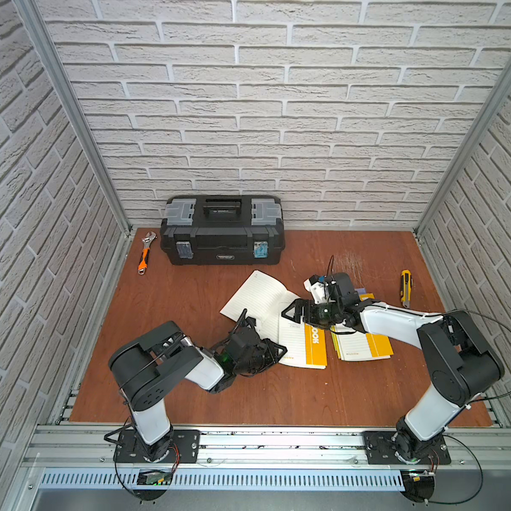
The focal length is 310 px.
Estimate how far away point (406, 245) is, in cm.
118.2
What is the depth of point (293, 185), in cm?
112.1
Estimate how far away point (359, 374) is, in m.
0.877
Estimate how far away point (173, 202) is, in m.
1.059
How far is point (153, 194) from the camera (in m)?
1.153
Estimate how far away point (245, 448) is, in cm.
76.7
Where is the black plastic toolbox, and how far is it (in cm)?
(196, 229), 98.0 cm
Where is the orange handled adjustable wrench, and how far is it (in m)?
(143, 261), 1.109 m
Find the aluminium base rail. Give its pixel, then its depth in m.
(239, 469), 0.731 m
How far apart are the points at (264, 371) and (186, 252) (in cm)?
45.5
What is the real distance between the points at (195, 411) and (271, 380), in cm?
21.8
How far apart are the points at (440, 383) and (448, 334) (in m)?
0.086
